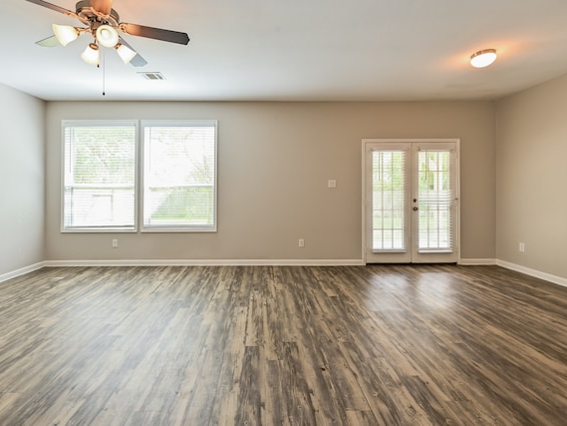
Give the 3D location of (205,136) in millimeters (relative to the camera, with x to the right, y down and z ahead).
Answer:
(-1322, -1306, 5478)

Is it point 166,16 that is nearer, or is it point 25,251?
point 166,16

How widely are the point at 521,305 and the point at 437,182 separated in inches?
100

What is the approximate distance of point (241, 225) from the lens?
18.1 feet

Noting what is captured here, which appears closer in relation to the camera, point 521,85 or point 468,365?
point 468,365

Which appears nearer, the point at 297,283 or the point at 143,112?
the point at 297,283

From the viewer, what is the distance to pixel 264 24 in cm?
299

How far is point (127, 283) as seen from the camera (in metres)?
4.36

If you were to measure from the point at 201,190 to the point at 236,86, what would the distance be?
70.8 inches

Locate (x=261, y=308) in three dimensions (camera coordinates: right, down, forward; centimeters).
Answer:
(-23, 100, 338)

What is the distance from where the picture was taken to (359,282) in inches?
175

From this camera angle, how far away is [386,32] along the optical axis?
315cm

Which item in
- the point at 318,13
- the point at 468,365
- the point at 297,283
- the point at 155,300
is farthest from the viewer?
the point at 297,283

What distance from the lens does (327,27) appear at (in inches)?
120

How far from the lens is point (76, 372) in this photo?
2132 mm

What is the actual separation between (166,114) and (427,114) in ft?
14.7

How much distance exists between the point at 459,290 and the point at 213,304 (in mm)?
3022

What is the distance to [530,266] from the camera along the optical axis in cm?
490

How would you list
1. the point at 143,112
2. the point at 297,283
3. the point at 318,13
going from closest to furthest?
the point at 318,13 < the point at 297,283 < the point at 143,112

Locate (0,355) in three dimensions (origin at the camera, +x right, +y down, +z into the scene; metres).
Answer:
(-2.07, 1.04, 2.35)

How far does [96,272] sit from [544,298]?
6033 mm

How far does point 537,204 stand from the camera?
4748mm

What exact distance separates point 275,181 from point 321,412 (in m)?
4.13
